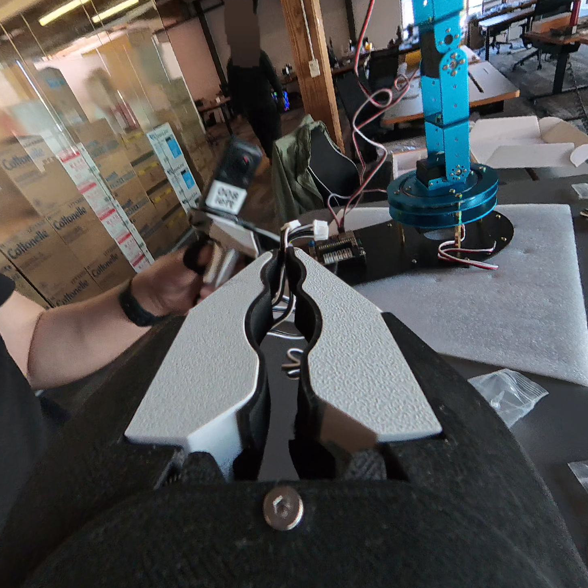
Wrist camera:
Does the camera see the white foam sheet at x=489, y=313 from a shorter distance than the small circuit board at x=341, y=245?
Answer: Yes
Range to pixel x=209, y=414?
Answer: 7 centimetres
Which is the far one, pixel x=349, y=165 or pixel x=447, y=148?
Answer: Pixel x=349, y=165
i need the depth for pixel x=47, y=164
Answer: 216 centimetres
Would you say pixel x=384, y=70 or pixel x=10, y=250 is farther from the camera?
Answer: Pixel x=384, y=70
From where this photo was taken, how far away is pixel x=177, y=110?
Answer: 338 centimetres
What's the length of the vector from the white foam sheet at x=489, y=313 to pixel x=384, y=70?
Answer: 448 centimetres
